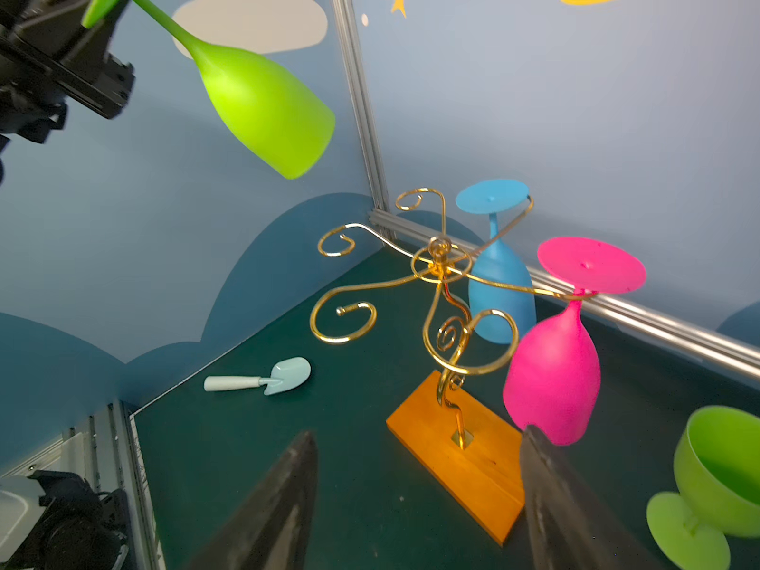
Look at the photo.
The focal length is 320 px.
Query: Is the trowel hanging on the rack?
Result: No, it's on the table.
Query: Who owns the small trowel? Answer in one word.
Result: Unknown
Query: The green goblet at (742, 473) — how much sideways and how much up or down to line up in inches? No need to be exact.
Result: Right 13 inches and down 9 inches
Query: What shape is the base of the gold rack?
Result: Rectangular
